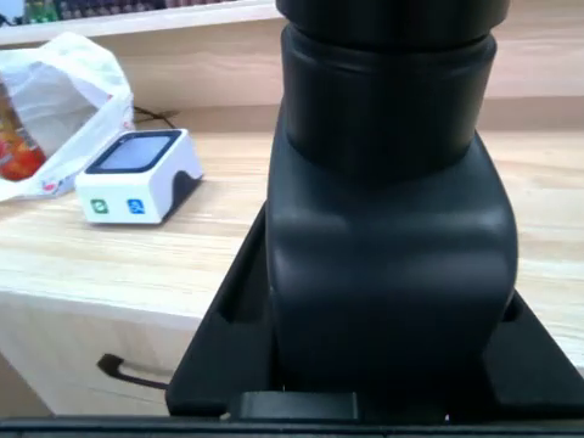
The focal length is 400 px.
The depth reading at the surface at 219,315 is 8.2 centimeters.
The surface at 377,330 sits 6.2 centimeters from the camera.
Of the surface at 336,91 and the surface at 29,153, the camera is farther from the surface at 29,153.
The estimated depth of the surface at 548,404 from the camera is 6.2 centimeters.
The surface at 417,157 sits 5.9 centimeters from the camera.
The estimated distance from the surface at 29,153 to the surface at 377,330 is 67.5 centimeters.
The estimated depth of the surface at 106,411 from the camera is 49.8 centimeters.
